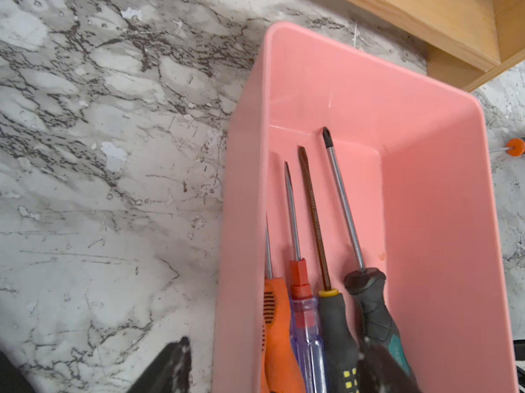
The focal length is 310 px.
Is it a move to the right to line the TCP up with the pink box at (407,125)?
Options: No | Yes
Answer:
Yes
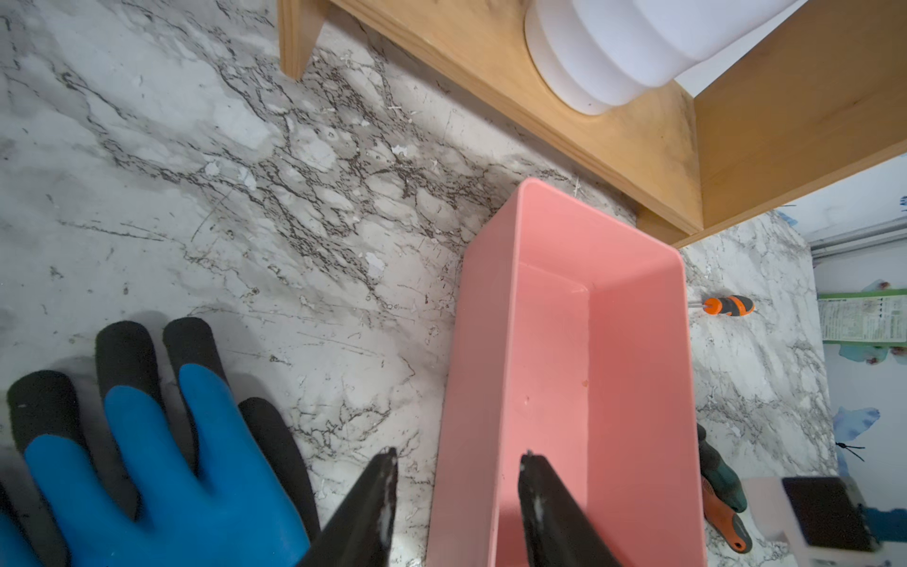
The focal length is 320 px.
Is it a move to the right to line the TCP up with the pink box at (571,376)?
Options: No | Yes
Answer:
Yes
